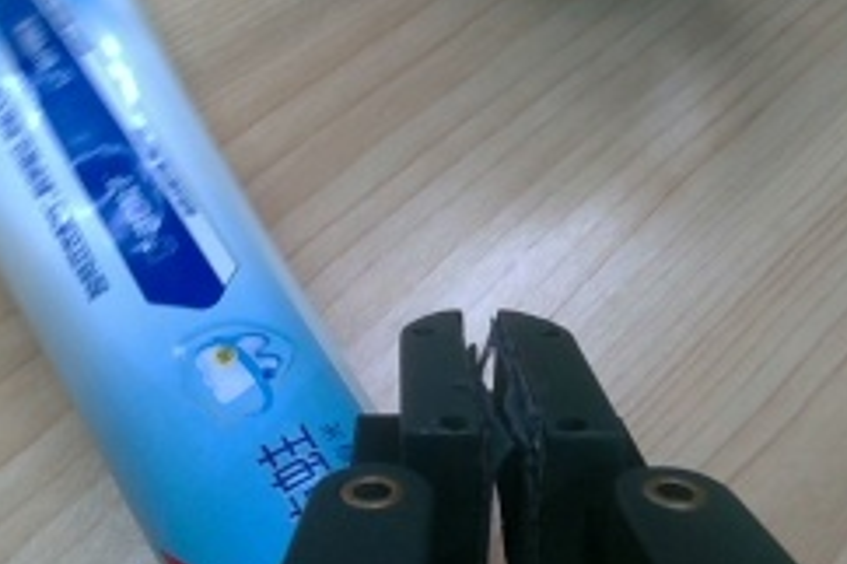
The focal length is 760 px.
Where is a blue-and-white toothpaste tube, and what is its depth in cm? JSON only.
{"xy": [15, 57], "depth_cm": 13.9}
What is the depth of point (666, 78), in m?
0.176
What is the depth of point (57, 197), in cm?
12.2
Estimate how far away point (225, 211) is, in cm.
12.4
